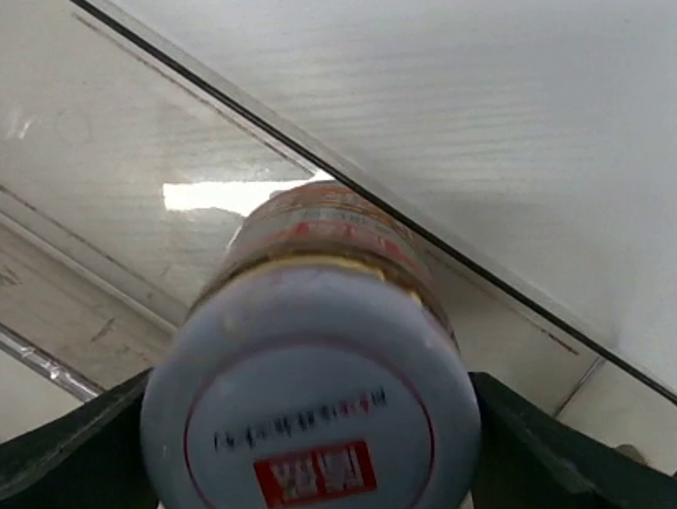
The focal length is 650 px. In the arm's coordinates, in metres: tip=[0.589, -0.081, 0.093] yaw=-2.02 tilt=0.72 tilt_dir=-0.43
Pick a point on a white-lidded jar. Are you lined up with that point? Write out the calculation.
White-lidded jar: pixel (311, 450)
Where the gripper would land if lowered vertically: (317, 383)
Error right in the picture ≈ 0.001 m
Error up in the picture ≈ 0.002 m
Picture right, in the arm's axes = (cos(yaw), sin(yaw)) = (cos(-2.02), sin(-2.02)) = (-0.434, -0.901)
Picture up, in the arm's axes = (-sin(yaw), cos(yaw)) = (0.901, -0.434)
Move = error right × picture right + error up × picture up = 0.001 × (-0.434, -0.901) + 0.002 × (0.901, -0.434) = (0.001, -0.002) m
Goal = tip + move = (0.589, -0.081) + (0.001, -0.002) = (0.590, -0.083) m
Length of the move = √(0.001² + (-0.002)²) = 0.002 m
Lined up (within 0.02 m)? 0.002 < 0.02, so yes
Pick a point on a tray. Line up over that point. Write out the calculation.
Tray: pixel (70, 119)
Where the gripper would land if lowered vertically: (317, 383)
Error right in the picture ≈ -0.081 m
Error up in the picture ≈ 0.066 m
Picture right, in the arm's axes = (cos(yaw), sin(yaw)) = (cos(-2.02), sin(-2.02)) = (-0.434, -0.901)
Picture up, in the arm's axes = (-sin(yaw), cos(yaw)) = (0.901, -0.434)
Move = error right × picture right + error up × picture up = -0.081 × (-0.434, -0.901) + 0.066 × (0.901, -0.434) = (0.095, 0.044) m
Goal = tip + move = (0.589, -0.081) + (0.095, 0.044) = (0.684, -0.037) m
Length of the move = √(0.095² + 0.044²) = 0.105 m
Lined up already (within 0.02 m)? 0.105 ≥ 0.02, so no
